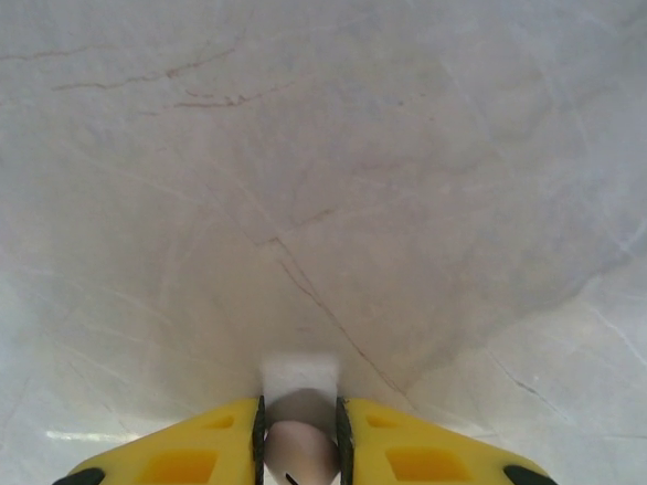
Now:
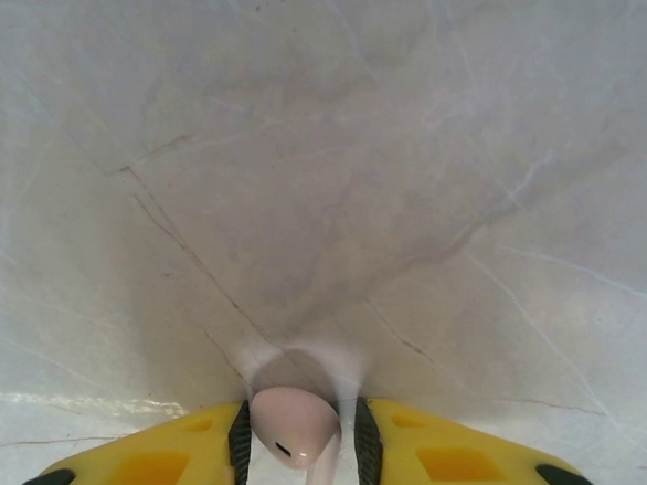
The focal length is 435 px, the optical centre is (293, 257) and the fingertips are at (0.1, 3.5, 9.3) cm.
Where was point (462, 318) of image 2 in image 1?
[574, 359]
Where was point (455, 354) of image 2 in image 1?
[567, 392]
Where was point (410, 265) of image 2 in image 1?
[525, 313]
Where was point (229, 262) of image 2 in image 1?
[359, 316]
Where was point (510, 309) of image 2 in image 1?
[622, 350]
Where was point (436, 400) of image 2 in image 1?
[547, 437]
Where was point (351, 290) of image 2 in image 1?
[470, 336]
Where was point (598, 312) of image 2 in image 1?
out of view
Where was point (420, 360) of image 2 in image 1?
[532, 399]
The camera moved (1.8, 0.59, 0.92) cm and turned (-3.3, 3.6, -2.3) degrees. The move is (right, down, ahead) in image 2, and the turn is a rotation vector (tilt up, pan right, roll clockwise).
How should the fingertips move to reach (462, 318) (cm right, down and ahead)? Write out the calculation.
Same point in image 1: (574, 359)
Lens distortion: small
Corrected for the turn = (574, 359) rotated by (3.3, -3.6, 2.3) degrees = (530, 340)
Disparity in x = 530 − 462 = 68 px
Pixels from centre = 530 − 293 = 237 px
Depth = (focal length × move right − pixels from centre × move ahead) ÷ disparity = (435 × 1.8 − 237 × 0.92) ÷ 68 = (783 − 218.04) ÷ 68 = 564.96 ÷ 68 = 8.3 cm
Right of the camera = (x − centre x) × depth ÷ focal length = (462 − 293) × 8.3 ÷ 435 = 3.2 cm
Down from the camera = (y − centre y) × depth ÷ focal length = (318 − 257) × 8.3 ÷ 435 = 1.2 cm
From the fingertips = (right, down, depth) − fingertips = (3.2, 1.2, 8.3) − (0.1, 3.5, 9.3) = (3.1, -2.3, -1.0) cm
Between the fingers? no
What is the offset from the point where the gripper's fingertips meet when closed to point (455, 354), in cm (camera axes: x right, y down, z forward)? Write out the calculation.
Same point in image 1: (567, 392)
Lens distortion: small
Corrected for the turn = (567, 392) rotated by (3.3, -3.6, 2.3) degrees = (521, 370)
Disparity in x = 521 − 455 = 66 px
Pixels from centre = 521 − 293 = 228 px
Depth = (focal length × move right − pixels from centre × move ahead) ÷ disparity = (435 × 1.8 − 228 × 0.92) ÷ 66 = (783 − 209.76) ÷ 66 = 573.24 ÷ 66 = 8.7 cm
Right of the camera = (x − centre x) × depth ÷ focal length = (455 − 293) × 8.7 ÷ 435 = 3.2 cm
Down from the camera = (y − centre y) × depth ÷ focal length = (354 − 257) × 8.7 ÷ 435 = 1.9 cm
From the fingertips = (right, down, depth) − fingertips = (3.2, 1.9, 8.7) − (0.1, 3.5, 9.3) = (3.1, -1.6, -0.6) cm
Between the fingers? maybe
